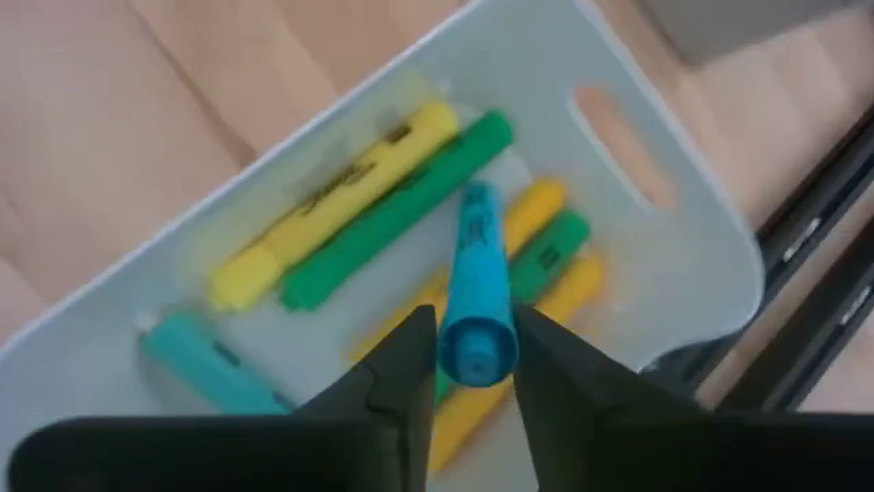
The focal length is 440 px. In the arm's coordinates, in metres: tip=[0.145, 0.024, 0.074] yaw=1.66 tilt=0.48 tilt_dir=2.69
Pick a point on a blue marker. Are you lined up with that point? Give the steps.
Blue marker: at (475, 295)
Going straight down, the gripper lands at: (475, 323)
Offset right in the image ≈ -0.003 m
Offset up in the image ≈ 0.006 m
Image right, in the arm's axes = (cos(yaw), sin(yaw)) = (cos(1.66), sin(1.66)) = (-0.089, 0.996)
Image up, in the arm's axes = (-sin(yaw), cos(yaw)) = (-0.996, -0.089)
Move = offset right · image right + offset up · image up = -0.003 · (-0.089, 0.996) + 0.006 · (-0.996, -0.089) = (-0.006, -0.004) m
Target = tip + move = (0.145, 0.024) + (-0.006, -0.004) = (0.139, 0.020) m
Length of the move = √((-0.006)² + (-0.004)²) = 0.007 m
Lined up (within 0.02 m)? 0.007 < 0.02, so yes
